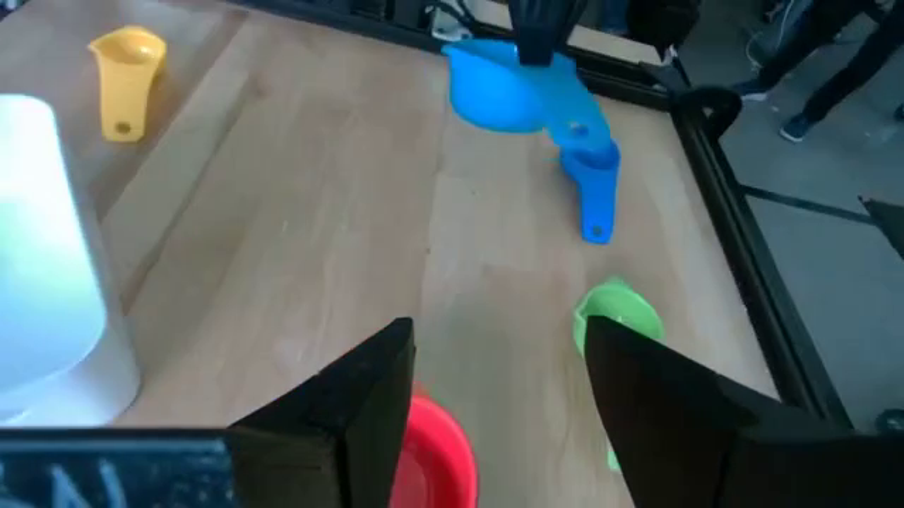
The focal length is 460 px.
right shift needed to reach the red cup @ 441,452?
no
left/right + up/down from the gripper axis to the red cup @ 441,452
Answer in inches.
left: 0.7 / down: 4.8
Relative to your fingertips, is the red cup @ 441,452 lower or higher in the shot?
lower
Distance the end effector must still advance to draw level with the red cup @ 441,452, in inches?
3.5
